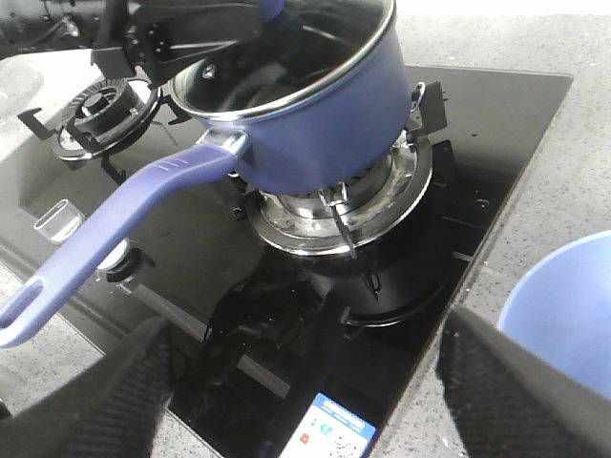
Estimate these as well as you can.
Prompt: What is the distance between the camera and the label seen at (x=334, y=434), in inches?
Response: 11.6

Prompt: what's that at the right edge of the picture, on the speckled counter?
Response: It's a light blue bowl, partly out of view.

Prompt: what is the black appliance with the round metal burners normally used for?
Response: It's a gas stove, used for heating and cooking food.

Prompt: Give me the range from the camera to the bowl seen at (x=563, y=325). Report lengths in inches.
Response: 10.4

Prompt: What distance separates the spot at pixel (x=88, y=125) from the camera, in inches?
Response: 24.8

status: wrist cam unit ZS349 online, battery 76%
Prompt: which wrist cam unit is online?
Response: ZS349

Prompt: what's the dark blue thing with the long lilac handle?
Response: It's a cooking pot.

